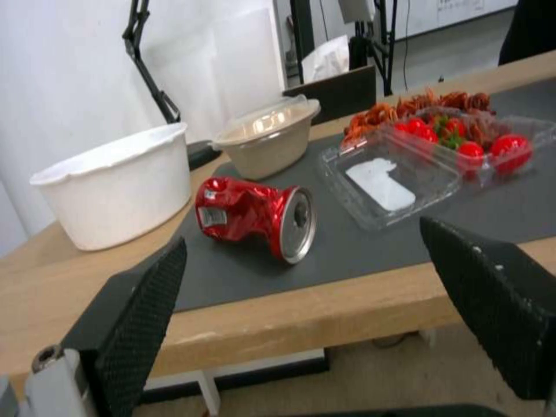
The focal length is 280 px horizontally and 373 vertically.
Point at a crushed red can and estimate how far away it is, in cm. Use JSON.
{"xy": [255, 217], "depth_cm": 25.2}
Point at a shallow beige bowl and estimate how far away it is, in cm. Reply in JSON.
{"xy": [269, 139], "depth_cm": 40.7}
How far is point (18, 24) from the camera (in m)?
0.747
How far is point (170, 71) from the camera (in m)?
0.775
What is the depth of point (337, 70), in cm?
70.8
